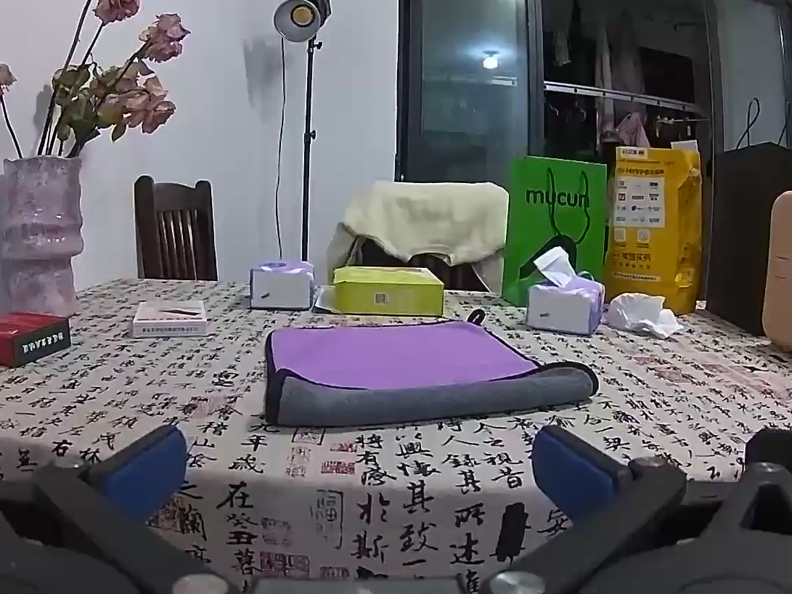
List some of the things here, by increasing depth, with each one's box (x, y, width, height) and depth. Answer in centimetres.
1. purple gray towel: [266, 320, 331, 108], 51.7 cm
2. white small box: [131, 300, 77, 38], 66.1 cm
3. marbled flower vase: [2, 156, 82, 161], 66.3 cm
4. white small box: [526, 277, 78, 58], 72.1 cm
5. crumpled white tissue: [605, 293, 77, 45], 74.9 cm
6. crumpled white tissue: [534, 246, 42, 42], 76.7 cm
7. yellow green box: [332, 266, 112, 51], 82.7 cm
8. white small box: [250, 261, 66, 50], 83.8 cm
9. yellow bag: [605, 147, 97, 167], 87.8 cm
10. green paper bag: [502, 157, 105, 149], 91.2 cm
11. dark wooden chair: [134, 176, 83, 104], 139.2 cm
12. dark wooden chair: [359, 239, 129, 52], 180.3 cm

